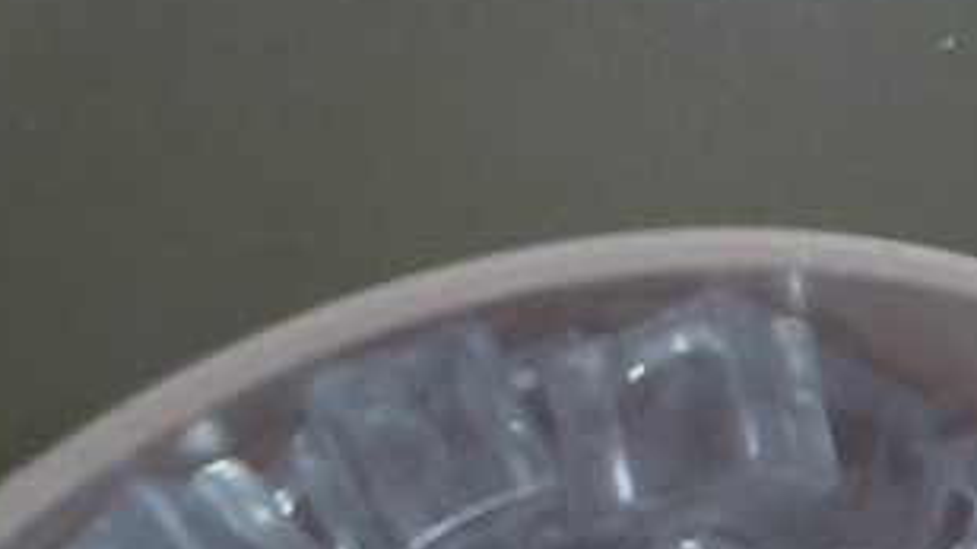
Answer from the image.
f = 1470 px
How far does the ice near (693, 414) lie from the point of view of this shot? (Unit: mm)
175
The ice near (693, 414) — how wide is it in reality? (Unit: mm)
33
